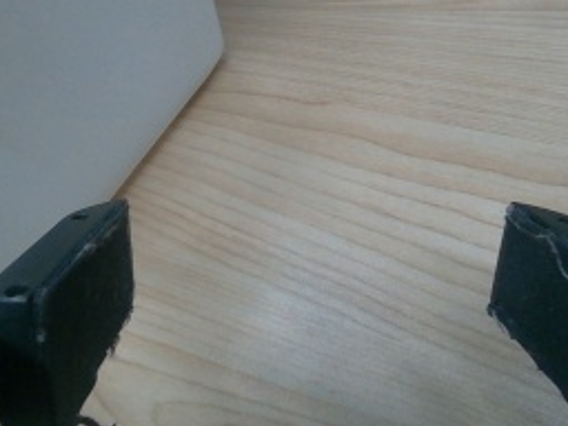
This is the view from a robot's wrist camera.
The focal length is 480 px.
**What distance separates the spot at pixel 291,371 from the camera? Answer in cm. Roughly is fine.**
13 cm

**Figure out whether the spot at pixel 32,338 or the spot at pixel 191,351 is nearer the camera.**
The spot at pixel 32,338

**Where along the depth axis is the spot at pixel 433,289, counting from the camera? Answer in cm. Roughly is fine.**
14 cm

